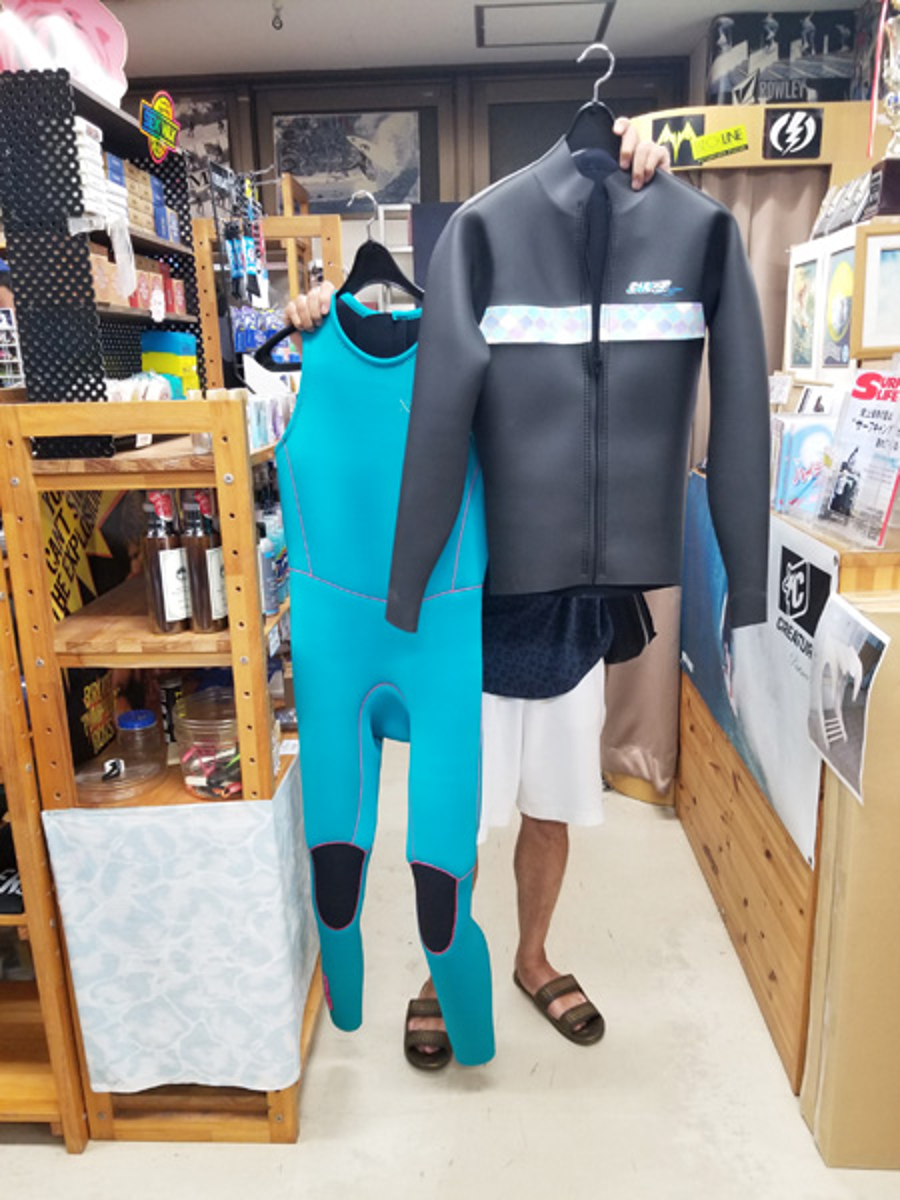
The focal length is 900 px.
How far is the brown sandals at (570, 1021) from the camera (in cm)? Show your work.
Edge pixels: (514, 973), (577, 1045)
True size ≈ 23.1 cm
Apparent size = √((577 - 514)² + (1045 - 973)²) = 96 px
Depth = focal length × true size / apparent size = 900 × 23.1 / 96 = 216.6 cm
